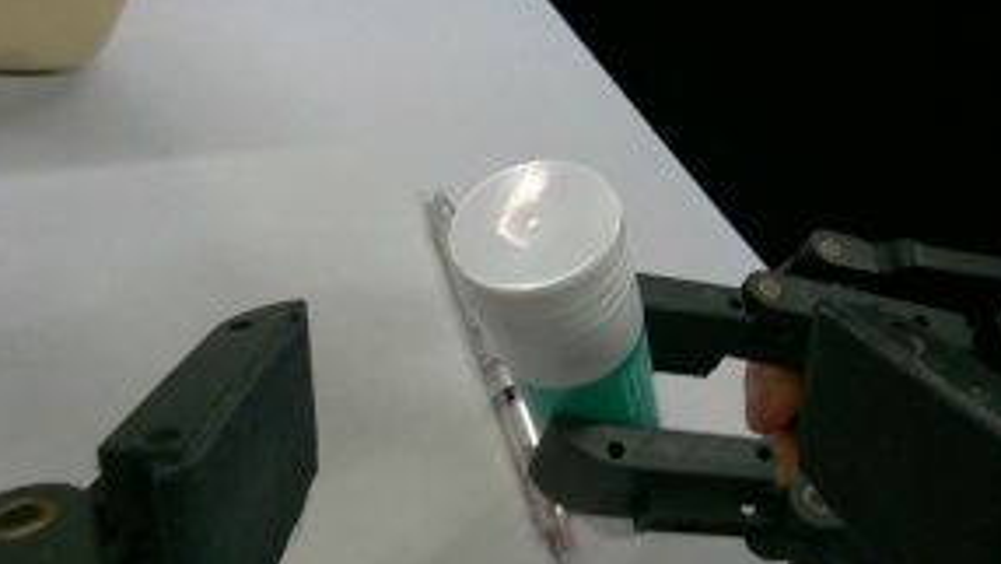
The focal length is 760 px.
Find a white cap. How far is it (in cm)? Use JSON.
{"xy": [540, 246], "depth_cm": 10.6}
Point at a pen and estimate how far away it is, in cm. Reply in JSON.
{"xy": [554, 530], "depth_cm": 24.1}
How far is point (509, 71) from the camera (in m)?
0.43
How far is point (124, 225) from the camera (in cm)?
21.4
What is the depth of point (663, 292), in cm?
15.2
